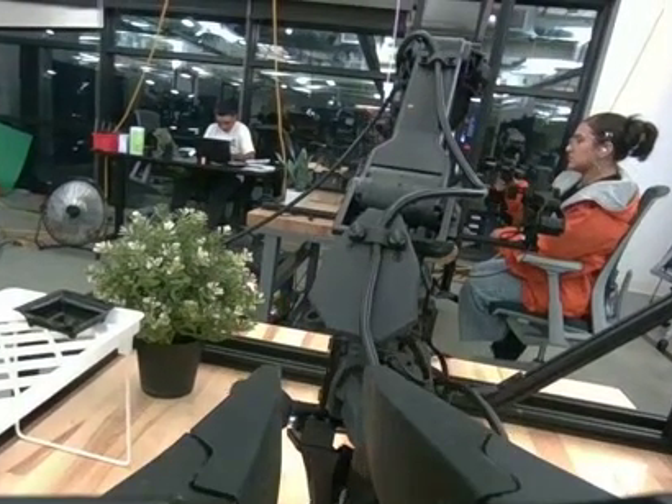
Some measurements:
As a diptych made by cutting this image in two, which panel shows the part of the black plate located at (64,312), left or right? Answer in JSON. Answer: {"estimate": "left"}
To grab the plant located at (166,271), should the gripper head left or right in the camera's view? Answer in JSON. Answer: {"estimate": "left"}
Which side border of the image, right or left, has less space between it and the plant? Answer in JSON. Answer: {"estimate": "left"}
